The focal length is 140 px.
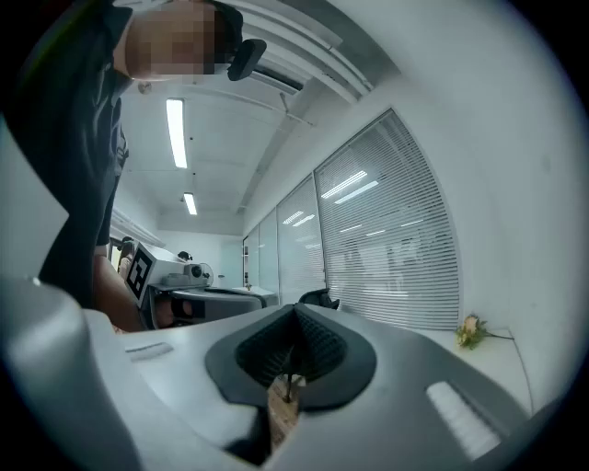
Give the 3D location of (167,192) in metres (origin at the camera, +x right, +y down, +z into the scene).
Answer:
(-3.598, -1.170, 3.035)

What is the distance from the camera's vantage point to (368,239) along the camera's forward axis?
3.280ft

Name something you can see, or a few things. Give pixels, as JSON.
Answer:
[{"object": "small flower", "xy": [473, 328]}]

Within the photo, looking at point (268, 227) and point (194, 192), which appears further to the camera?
point (194, 192)

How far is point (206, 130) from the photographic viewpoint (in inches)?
71.70

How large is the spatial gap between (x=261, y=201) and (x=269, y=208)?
2.069 ft

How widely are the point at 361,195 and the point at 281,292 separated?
5.955 feet

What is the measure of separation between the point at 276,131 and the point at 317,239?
205.1 centimetres

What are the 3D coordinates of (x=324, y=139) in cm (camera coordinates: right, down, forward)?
(37.0, -115.1, 147.7)

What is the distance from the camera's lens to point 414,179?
2.342 ft

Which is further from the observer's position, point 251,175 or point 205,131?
point 251,175

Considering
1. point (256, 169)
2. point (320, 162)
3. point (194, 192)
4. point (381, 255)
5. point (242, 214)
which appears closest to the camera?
point (381, 255)

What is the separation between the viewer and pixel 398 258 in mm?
796

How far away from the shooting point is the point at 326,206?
1.431 meters

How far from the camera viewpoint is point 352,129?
1123 mm

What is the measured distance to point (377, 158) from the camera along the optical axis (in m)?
0.943

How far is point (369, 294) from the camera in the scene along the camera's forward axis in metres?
0.933

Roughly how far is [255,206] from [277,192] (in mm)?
1450
